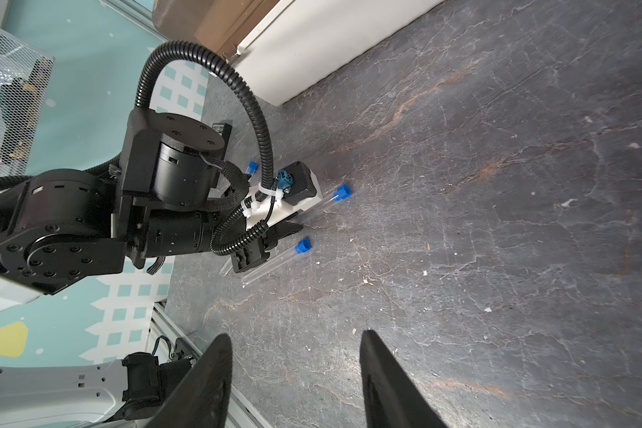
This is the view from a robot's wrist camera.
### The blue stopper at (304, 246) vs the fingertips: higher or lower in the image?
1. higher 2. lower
1

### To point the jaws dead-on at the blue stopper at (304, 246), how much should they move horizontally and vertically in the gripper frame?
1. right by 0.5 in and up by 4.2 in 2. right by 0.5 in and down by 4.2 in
2

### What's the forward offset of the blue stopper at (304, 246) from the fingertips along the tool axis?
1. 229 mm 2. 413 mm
1

